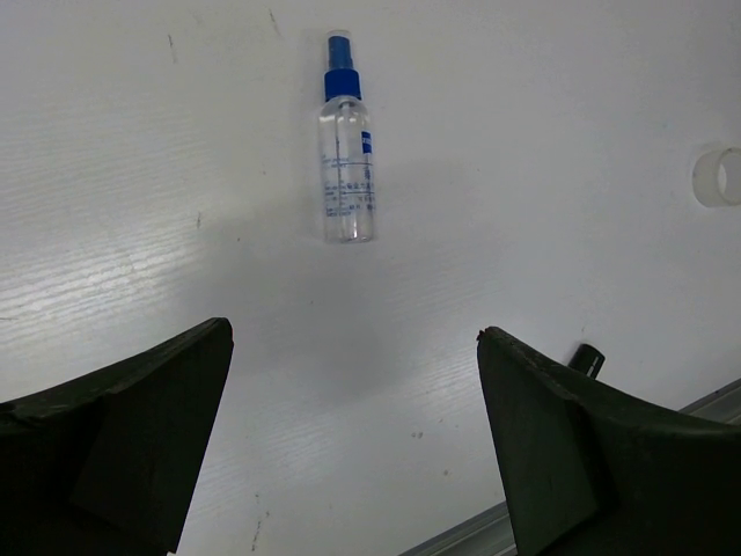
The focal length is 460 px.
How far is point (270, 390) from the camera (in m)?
0.298
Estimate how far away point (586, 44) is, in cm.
35.9
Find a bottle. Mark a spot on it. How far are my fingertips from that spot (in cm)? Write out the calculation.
Where the fingertips would meet: at (352, 333), depth ≈ 14.9 cm
Bottle: at (345, 141), depth ≈ 27.6 cm
Forward = object depth - fingertip depth = 27.6 - 14.9 = 12.7 cm
Right of the fingertips ≈ -0.9 cm
Down from the fingertips ≈ -10.2 cm
Distance = √(forward² + right² + down²) = √(12.7² + (-0.9)² + (-10.2)²) = 16.3 cm
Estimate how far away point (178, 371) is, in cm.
11.1
